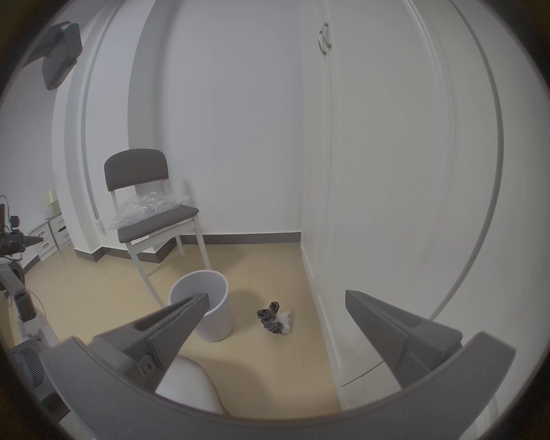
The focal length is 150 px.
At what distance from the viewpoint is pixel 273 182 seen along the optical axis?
1.025 meters

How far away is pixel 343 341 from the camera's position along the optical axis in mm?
315

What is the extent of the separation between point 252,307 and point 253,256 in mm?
429

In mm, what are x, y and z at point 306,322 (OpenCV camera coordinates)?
(142, 456, 574)

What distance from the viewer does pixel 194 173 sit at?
971 millimetres

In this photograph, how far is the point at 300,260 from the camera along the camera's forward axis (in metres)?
0.996

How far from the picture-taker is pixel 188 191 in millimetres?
1020

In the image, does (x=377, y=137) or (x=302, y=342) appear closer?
(x=377, y=137)

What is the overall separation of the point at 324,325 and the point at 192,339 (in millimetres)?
551

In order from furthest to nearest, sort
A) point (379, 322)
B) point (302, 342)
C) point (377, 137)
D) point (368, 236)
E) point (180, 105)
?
point (180, 105) → point (302, 342) → point (368, 236) → point (377, 137) → point (379, 322)

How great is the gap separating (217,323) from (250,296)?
0.299m

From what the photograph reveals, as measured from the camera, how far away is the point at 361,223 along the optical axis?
282 mm

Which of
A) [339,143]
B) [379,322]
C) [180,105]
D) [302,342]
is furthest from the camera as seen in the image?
[180,105]

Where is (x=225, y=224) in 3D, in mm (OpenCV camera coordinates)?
(-390, 31, 1135)

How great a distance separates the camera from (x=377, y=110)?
0.184 metres

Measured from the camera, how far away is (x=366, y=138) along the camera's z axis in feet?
0.767

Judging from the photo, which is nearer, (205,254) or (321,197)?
(321,197)

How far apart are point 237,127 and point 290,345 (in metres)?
1.224

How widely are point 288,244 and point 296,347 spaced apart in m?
0.774

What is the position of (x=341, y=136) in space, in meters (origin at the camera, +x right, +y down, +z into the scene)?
(0.171, -0.215, 0.326)

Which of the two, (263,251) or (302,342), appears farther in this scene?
(263,251)

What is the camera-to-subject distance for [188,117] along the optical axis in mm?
813

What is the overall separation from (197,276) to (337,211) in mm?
585
